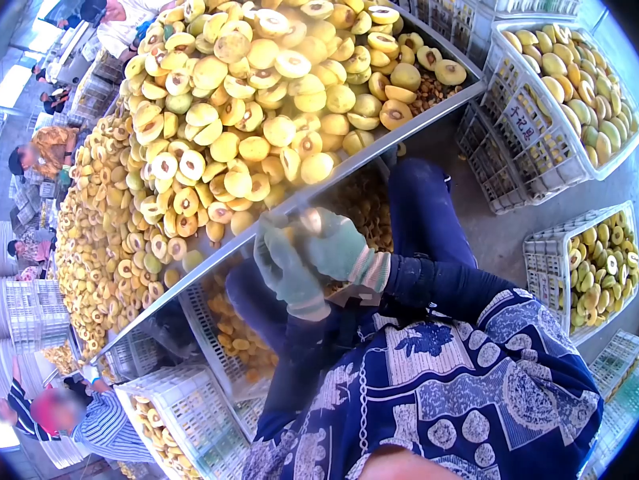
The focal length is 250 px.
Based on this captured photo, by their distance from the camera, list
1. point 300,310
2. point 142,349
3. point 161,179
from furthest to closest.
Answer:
1. point 142,349
2. point 161,179
3. point 300,310

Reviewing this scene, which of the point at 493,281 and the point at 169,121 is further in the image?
the point at 169,121

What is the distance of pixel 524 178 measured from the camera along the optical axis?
460 mm

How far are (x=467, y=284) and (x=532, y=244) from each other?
0.671 metres

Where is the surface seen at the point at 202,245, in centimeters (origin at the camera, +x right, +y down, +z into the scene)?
(-29.8, 1.4, 57.9)

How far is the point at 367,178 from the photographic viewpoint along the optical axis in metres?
0.717

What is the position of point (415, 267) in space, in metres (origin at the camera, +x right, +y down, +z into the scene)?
(0.121, 0.034, 0.290)

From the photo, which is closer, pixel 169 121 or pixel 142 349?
pixel 169 121

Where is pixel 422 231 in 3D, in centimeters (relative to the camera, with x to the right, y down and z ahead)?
(16.9, -1.4, 37.8)

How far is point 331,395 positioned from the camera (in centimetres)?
24.2

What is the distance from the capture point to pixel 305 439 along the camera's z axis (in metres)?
0.192

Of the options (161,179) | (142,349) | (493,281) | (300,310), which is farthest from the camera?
(142,349)

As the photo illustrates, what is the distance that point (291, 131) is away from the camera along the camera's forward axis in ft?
1.371

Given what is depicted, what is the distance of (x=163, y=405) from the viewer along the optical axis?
0.477m

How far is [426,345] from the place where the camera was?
24.6 centimetres

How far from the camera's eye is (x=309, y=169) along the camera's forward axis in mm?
420

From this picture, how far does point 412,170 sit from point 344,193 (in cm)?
33.2

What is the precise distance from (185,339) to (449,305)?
1.131 metres

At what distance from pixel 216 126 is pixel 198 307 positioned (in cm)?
69.3

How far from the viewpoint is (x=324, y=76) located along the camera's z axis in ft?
1.247

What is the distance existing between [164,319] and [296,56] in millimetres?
1112

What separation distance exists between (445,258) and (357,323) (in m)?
0.203

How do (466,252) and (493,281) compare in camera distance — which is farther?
(466,252)
